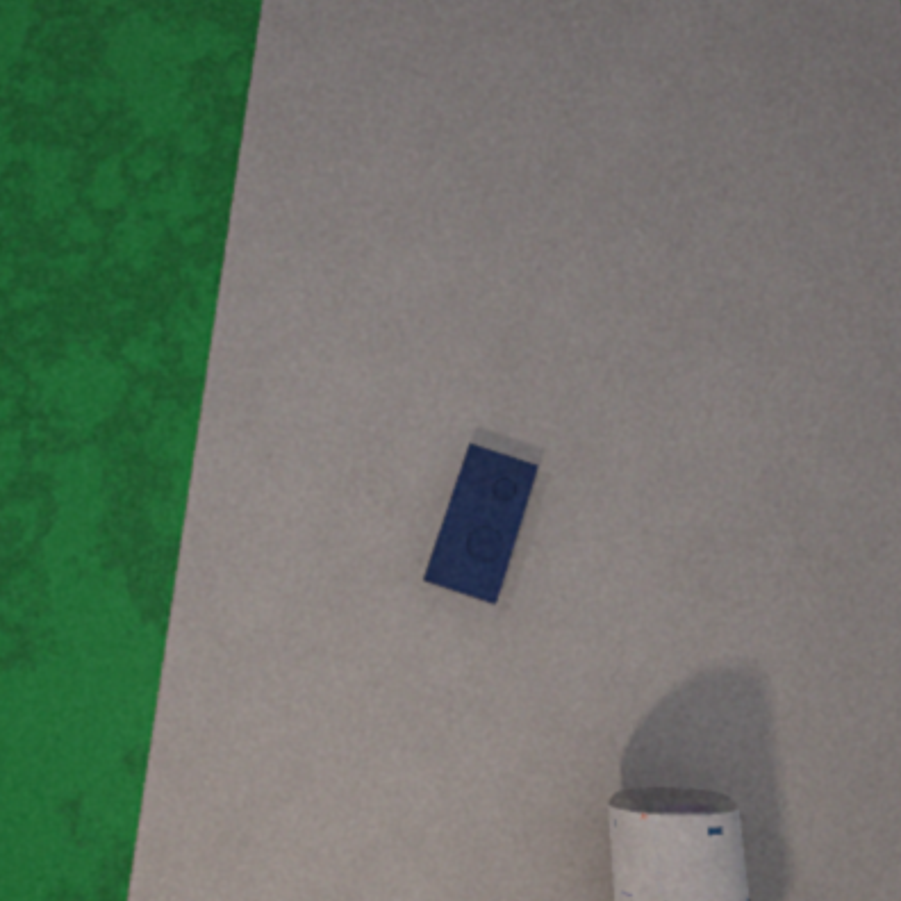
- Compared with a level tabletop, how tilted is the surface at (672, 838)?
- 21 deg
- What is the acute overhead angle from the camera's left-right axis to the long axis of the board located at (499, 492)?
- 72 deg
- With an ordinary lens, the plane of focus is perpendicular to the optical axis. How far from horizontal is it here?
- 19 deg
